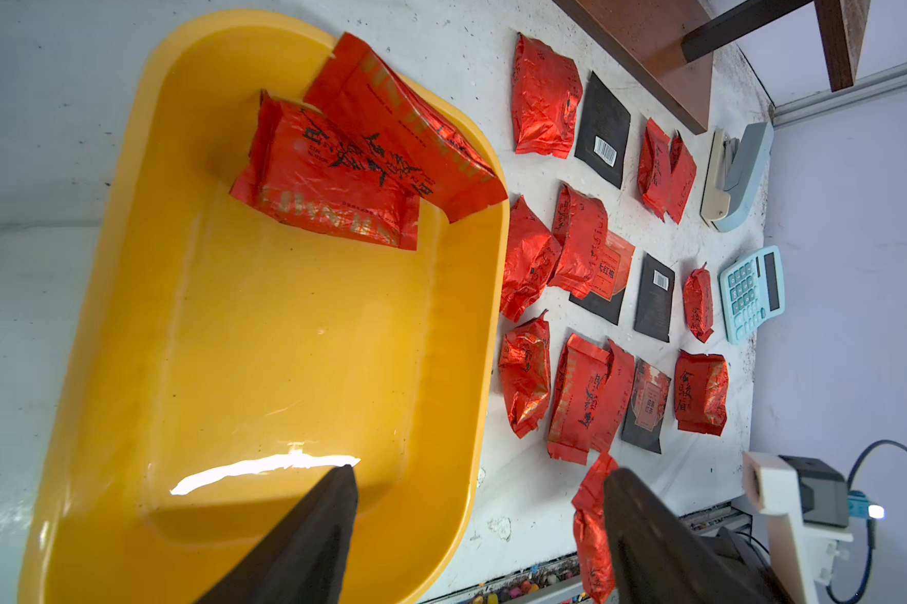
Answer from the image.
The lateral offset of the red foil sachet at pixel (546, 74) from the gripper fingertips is 0.050 meters to the right.
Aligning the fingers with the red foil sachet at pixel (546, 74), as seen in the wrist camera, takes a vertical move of 0.109 meters up.
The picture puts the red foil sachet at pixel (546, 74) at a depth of 0.282 meters.
